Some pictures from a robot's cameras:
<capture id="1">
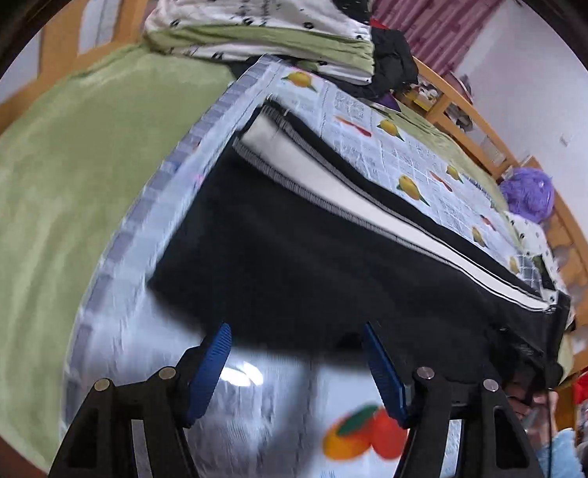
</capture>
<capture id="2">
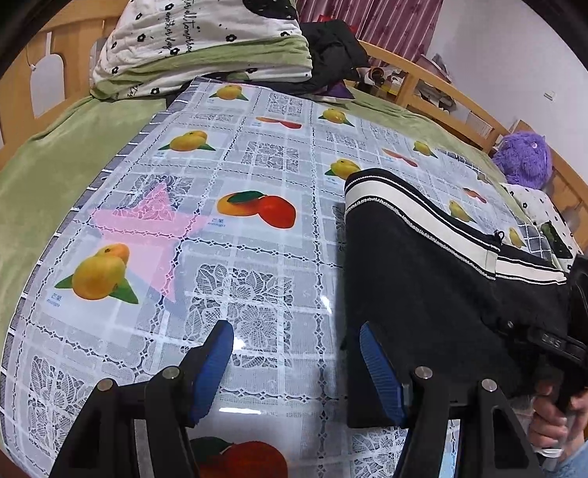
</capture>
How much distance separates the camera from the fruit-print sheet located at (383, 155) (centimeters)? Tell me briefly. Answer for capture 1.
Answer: Around 41.0 centimeters.
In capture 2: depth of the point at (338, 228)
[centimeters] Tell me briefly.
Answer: 26.0 centimeters.
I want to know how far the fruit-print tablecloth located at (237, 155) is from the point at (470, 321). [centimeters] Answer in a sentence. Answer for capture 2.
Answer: I'd say 33.7 centimeters.
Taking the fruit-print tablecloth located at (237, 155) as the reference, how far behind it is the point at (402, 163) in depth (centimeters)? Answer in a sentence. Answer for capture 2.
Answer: It's 10.9 centimeters farther away.
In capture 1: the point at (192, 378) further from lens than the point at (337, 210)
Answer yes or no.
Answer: No.
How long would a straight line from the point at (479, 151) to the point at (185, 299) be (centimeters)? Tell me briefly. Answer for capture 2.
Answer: approx 148.3 centimeters
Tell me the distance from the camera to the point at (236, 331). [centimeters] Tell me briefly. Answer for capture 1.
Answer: Looks like 14.2 centimeters.
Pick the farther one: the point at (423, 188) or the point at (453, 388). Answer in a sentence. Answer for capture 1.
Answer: The point at (423, 188) lies farther out.
